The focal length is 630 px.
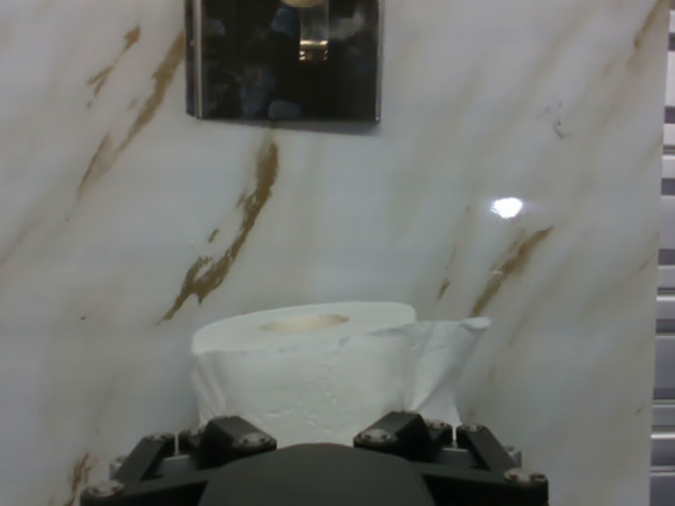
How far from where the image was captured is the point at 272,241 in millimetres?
340

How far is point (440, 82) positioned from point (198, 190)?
0.141 m

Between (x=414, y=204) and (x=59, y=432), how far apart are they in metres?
0.225

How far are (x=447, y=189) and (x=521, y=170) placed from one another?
0.136 ft

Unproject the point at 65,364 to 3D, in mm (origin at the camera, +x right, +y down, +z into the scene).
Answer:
(-144, 59, 335)

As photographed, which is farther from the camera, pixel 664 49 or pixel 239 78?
pixel 664 49

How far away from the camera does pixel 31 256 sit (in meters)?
0.329

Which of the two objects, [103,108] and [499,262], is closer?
[103,108]

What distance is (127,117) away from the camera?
0.328m

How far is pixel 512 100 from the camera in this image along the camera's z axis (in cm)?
34.6

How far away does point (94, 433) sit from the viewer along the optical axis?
0.339 metres

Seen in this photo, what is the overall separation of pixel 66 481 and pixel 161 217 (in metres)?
0.150

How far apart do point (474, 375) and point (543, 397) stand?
1.63 inches

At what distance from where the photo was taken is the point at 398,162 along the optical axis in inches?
13.50

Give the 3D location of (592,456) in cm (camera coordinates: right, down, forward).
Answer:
(14.4, 11.5, 36.5)

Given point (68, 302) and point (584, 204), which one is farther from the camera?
point (584, 204)

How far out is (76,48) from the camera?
322 millimetres

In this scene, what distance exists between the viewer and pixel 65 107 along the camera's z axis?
32.4 centimetres

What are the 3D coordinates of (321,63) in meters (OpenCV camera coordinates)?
(-0.008, -0.098, 0.330)

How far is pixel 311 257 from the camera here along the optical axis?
34.2 cm

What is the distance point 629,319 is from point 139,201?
27.7 centimetres
